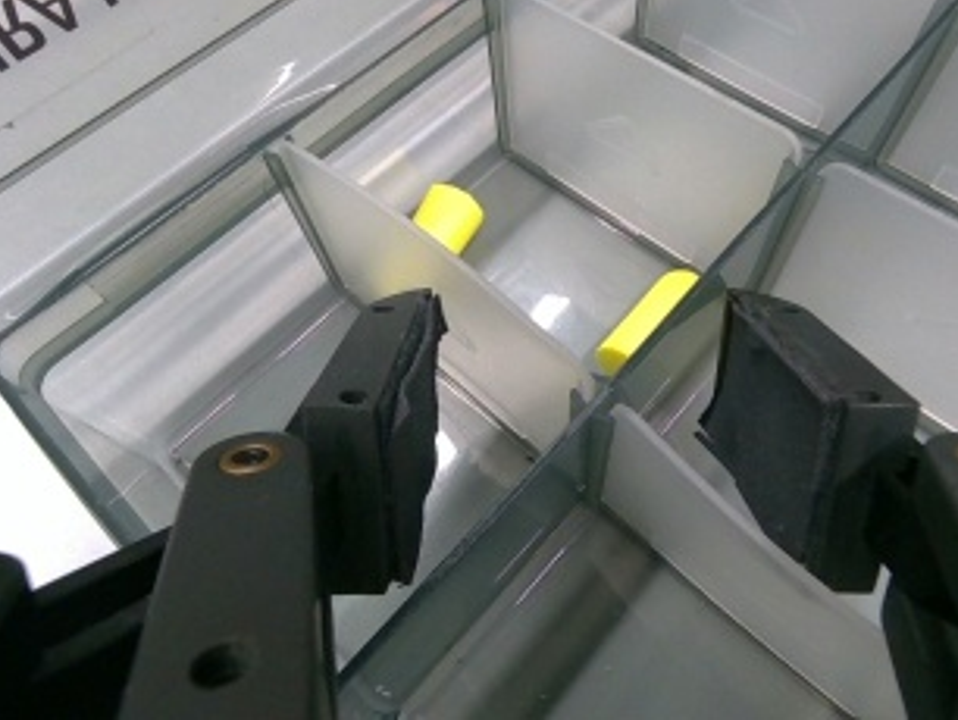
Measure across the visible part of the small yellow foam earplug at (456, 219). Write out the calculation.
Real size ≈ 1.2 cm
Endpoints: (427, 197), (474, 233)
Size in the image = √((474 - 427)² + (233 - 197)²) = 59 px
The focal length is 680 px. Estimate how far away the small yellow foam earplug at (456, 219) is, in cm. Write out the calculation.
Distance = focal length · real size / size in the image = 680 · 1.2 / 59 = 13.8 cm
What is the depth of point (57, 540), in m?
0.119
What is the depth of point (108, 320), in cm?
10.0
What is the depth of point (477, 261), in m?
0.141
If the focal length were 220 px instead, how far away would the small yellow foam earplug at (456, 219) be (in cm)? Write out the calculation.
Distance = focal length · real size / size in the image = 220 · 1.2 / 59 = 4.5 cm
